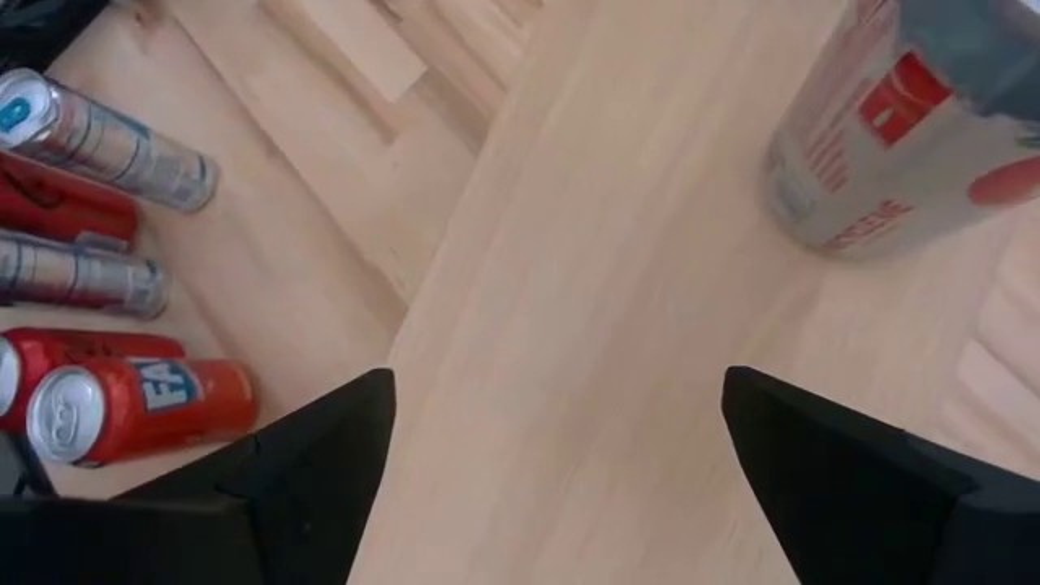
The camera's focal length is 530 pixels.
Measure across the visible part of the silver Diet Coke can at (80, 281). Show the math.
Actual size: about 4.3 cm
Edges: (78, 306), (85, 248)
Size in the image = sqrt((85 - 78)^2 + (306 - 248)^2) = 58 px
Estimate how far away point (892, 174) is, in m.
0.122
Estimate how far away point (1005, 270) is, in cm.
30.3
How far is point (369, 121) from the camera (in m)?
0.418
